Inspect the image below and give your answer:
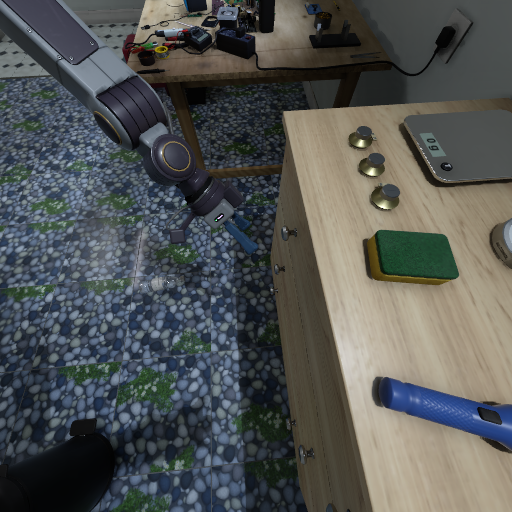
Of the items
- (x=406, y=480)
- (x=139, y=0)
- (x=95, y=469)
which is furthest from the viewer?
(x=139, y=0)

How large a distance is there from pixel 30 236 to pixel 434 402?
5.992 feet

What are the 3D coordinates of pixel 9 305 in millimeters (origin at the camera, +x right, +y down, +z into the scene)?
(-1235, 248, 1089)

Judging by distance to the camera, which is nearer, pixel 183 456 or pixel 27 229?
pixel 183 456

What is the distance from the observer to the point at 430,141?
0.392 metres

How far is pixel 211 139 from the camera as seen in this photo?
1591mm

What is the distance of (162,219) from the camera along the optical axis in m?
1.300

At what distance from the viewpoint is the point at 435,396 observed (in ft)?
0.725

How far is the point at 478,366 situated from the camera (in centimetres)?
25.7

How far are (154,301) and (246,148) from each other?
1.181 m

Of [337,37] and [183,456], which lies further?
[183,456]

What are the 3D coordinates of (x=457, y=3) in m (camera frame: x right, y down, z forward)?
(0.528, -0.661, 0.569)

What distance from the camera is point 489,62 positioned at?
1.671ft

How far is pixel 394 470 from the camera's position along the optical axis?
0.718ft

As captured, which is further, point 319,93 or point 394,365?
point 319,93

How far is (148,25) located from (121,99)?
0.927 metres

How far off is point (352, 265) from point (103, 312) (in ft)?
3.942

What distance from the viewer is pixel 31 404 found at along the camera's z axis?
0.915m

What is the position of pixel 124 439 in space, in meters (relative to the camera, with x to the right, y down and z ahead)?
(-0.523, 0.730, 0.865)

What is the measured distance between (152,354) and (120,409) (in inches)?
8.99

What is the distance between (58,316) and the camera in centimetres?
106.6

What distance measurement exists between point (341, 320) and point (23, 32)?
1.519 feet

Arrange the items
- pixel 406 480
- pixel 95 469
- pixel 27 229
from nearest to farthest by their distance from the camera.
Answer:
1. pixel 406 480
2. pixel 95 469
3. pixel 27 229
